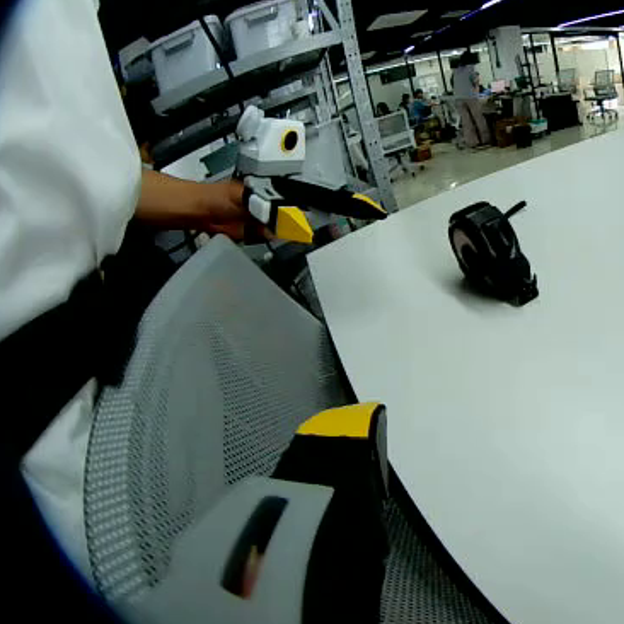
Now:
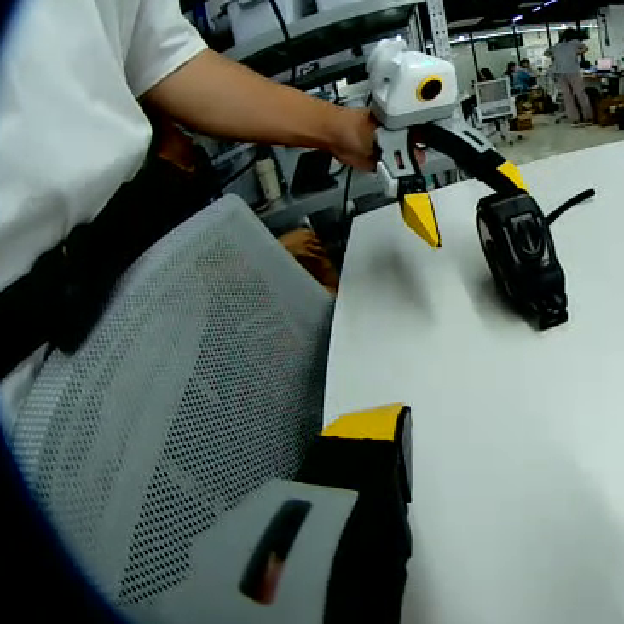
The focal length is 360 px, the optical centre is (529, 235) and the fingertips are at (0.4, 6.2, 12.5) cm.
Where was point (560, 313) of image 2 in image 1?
[533, 290]
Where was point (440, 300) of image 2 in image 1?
[426, 302]
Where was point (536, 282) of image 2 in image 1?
[510, 270]
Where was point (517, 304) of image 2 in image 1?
[496, 291]
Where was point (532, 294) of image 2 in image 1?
[509, 279]
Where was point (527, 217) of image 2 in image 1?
[497, 220]
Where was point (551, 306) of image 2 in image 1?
[525, 286]
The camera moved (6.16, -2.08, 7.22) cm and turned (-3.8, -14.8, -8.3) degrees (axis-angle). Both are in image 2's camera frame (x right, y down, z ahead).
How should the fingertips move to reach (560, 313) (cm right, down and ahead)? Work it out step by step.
In image 1: (533, 290)
Lens distortion: small
Without the rotation = (533, 290) rotated by (3.8, 14.8, 8.3) degrees = (621, 274)
Disparity in x = 621 - 560 = 61 px
Pixels from centre = 621 - 529 = 92 px
Depth = (focal length * move right - pixels from centre * move ahead) / disparity = (360 * 6.16 - 92 * 7.22) / 61 = (2217.6 - 664.24) / 61 = 1553.36 / 61 = 25.5 cm
Right of the camera = (x - centre x) * depth / focal length = (560 - 529) * 25.5 / 360 = 2.2 cm
Down from the camera = (y - centre y) * depth / focal length = (313 - 235) * 25.5 / 360 = 5.5 cm
Offset = (right, down, depth) - fingertips = (2.2, 5.5, 25.5) - (0.4, 6.2, 12.5) = (1.8, -0.7, 13.0) cm
Is that point where the fingertips would close? no
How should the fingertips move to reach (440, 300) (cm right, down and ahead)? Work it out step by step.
In image 1: (426, 302)
Lens distortion: small
Without the rotation = (426, 302) rotated by (3.8, 14.8, 8.3) degrees = (515, 267)
Disparity in x = 515 - 440 = 75 px
Pixels from centre = 515 - 529 = -14 px
Depth = (focal length * move right - pixels from centre * move ahead) / disparity = (360 * 6.16 - (-14) * 7.22) / 75 = (2217.6 - (-101.08)) / 75 = 2318.68 / 75 = 30.9 cm
Right of the camera ~ -7.9 cm
Down from the camera ~ 5.8 cm
Offset = (right, down, depth) - fingertips = (-7.9, 5.8, 30.9) - (0.4, 6.2, 12.5) = (-8.3, -0.4, 18.4) cm
Is that point where the fingertips would close? no
